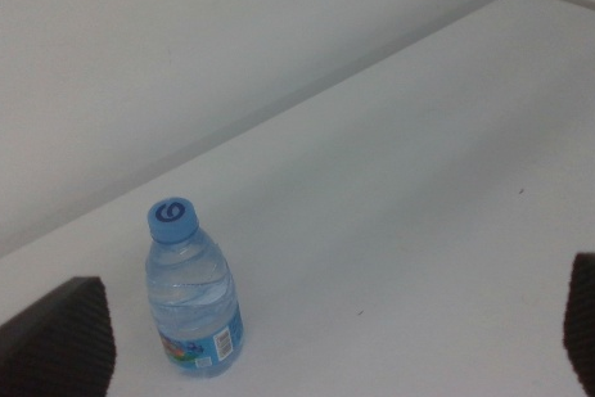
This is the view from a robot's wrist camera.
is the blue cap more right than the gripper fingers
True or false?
false

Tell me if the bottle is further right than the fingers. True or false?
false

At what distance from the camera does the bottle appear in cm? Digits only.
40.6

